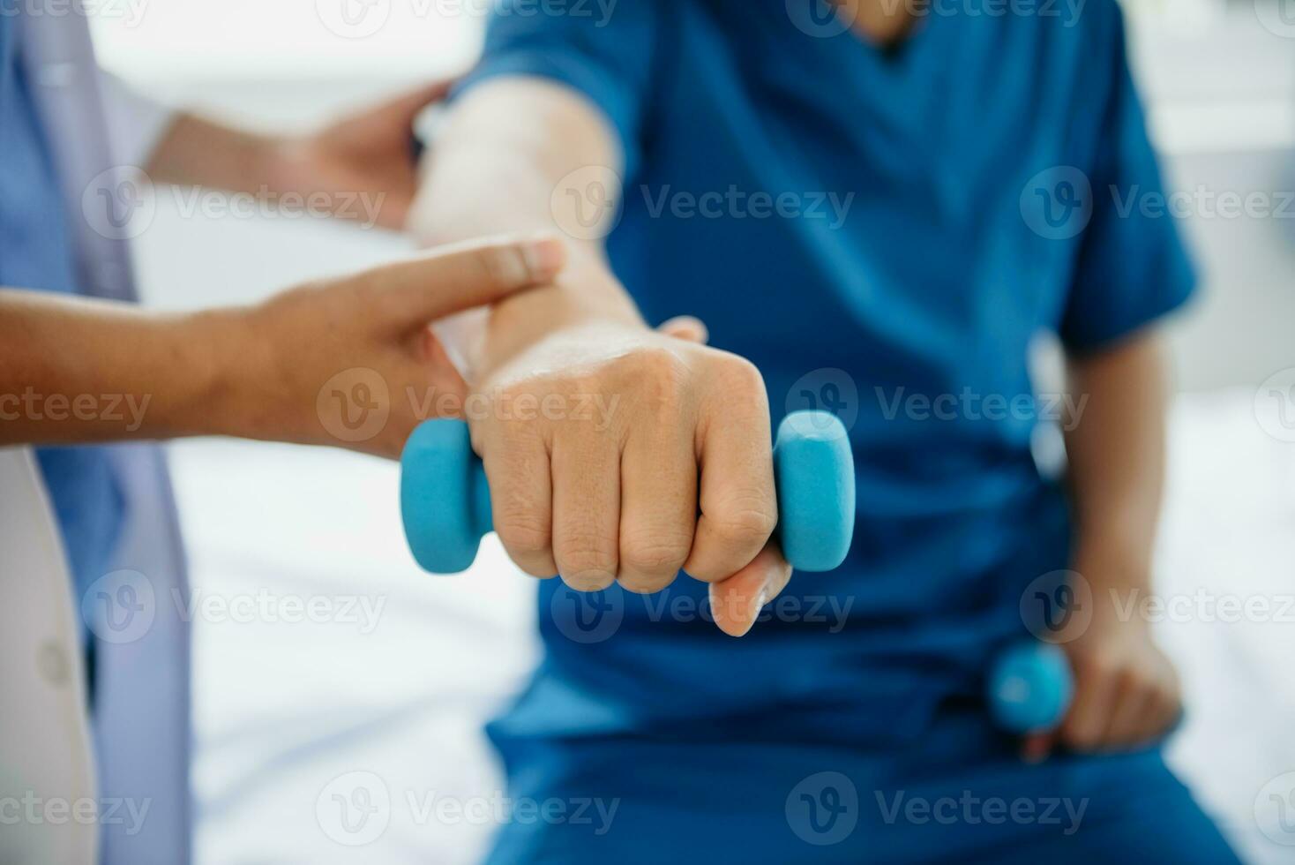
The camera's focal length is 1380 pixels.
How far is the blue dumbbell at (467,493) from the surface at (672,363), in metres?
Around 0.082 metres.
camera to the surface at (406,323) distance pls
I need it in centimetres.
It's about 54.4 centimetres away.
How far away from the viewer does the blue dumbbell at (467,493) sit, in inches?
Close to 18.3 inches.
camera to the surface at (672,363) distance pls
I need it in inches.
It's 18.0 inches away.
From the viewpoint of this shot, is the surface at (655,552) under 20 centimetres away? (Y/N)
N
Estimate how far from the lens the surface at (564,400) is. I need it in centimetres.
It's 45.9 centimetres away.
